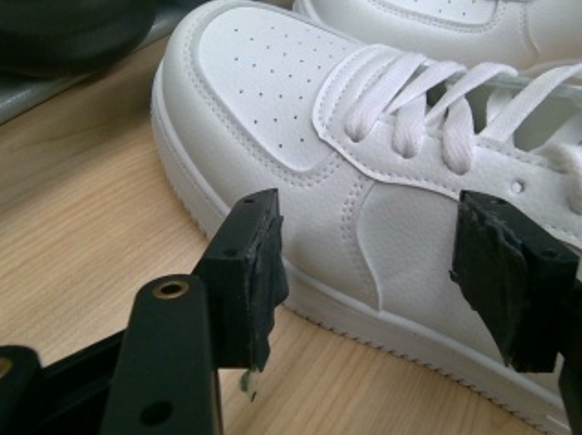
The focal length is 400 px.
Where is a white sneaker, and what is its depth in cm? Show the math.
Pixel: (288, 103)
Opposite edges: (410, 357), (461, 66)
Apparent size = √((461 - 410)² + (357 - 66)²) = 295 px
True size ≈ 10.8 cm
Depth = focal length · true size / apparent size = 400 · 10.8 / 295 = 14.6 cm
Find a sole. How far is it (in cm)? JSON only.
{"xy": [374, 328], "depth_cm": 14.6}
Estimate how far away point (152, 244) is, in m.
0.160
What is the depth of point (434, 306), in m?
0.130
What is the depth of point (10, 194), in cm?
15.6
